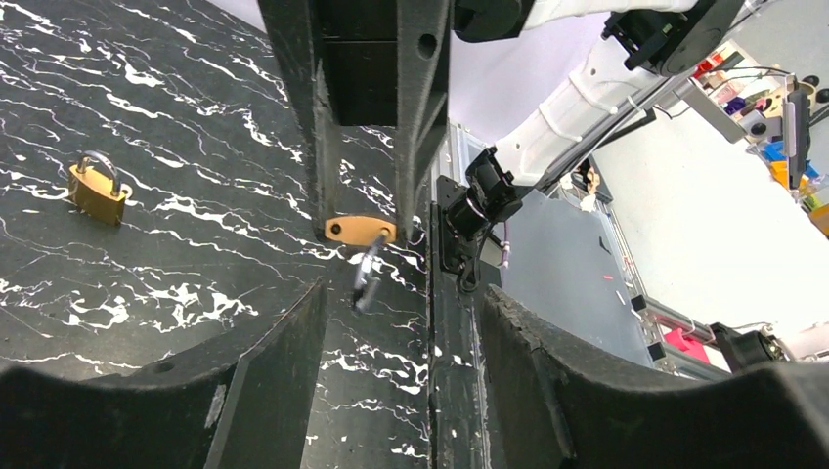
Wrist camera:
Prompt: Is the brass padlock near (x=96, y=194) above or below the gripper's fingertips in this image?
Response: above

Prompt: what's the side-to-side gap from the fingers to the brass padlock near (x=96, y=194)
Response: 0.27 m left

